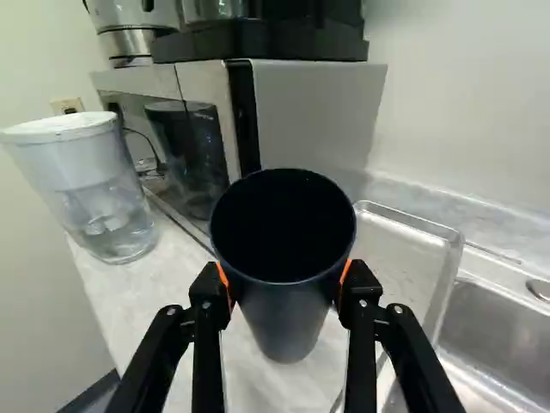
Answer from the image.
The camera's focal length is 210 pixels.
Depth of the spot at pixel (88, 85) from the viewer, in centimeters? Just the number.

50.6

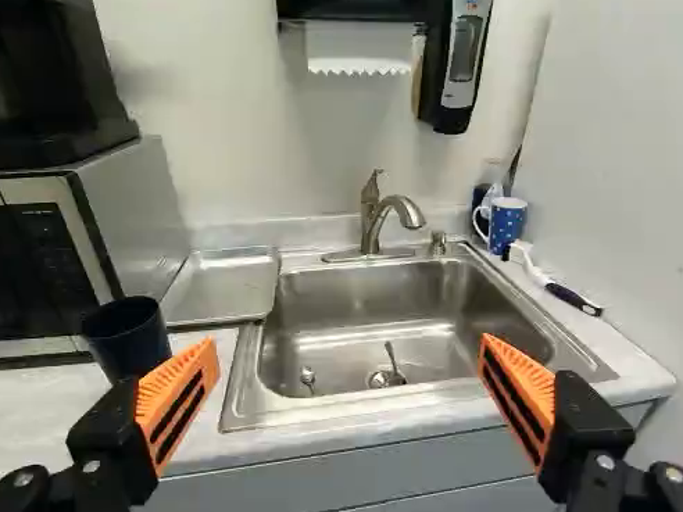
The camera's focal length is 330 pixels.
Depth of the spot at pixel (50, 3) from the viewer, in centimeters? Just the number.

46.7

